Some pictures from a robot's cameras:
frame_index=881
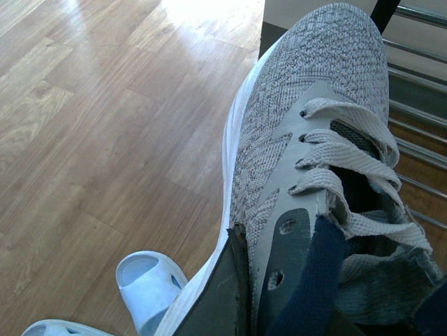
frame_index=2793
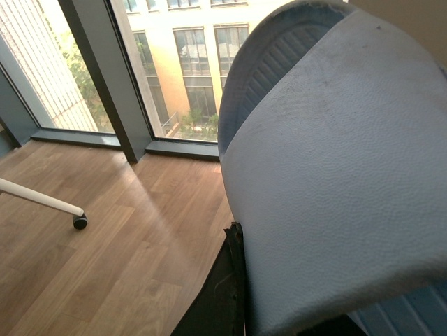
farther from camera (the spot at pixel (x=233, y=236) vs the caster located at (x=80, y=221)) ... caster located at (x=80, y=221)
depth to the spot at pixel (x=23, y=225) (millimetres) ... 1085
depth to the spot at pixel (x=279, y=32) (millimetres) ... 111
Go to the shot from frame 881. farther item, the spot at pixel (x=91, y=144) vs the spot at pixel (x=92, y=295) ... spot at pixel (x=91, y=144)
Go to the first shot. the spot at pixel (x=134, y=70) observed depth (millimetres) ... 783
